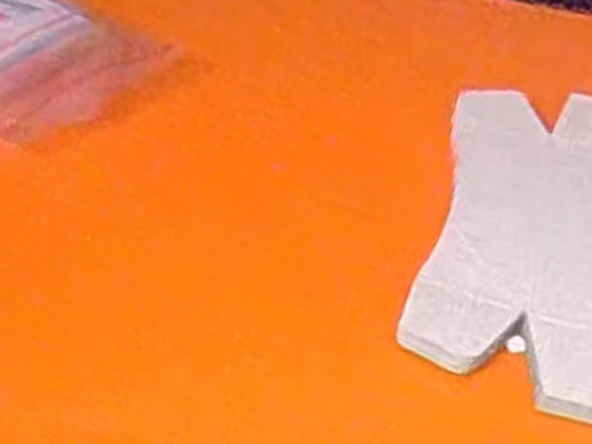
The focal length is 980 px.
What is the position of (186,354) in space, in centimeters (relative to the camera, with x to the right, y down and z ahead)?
(-6.8, 8.1, 59.3)

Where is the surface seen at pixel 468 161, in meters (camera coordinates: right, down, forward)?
(0.063, -0.022, 0.402)

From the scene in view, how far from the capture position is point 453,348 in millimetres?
318

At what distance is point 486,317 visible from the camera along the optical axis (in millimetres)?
333

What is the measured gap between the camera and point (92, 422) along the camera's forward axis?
0.60m

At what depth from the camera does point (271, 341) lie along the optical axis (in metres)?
0.57

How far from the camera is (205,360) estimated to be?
1.958 feet

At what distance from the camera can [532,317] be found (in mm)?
336

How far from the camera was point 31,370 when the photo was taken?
57.9 cm

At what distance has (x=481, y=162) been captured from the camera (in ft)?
1.32

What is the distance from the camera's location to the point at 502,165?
1.327 feet
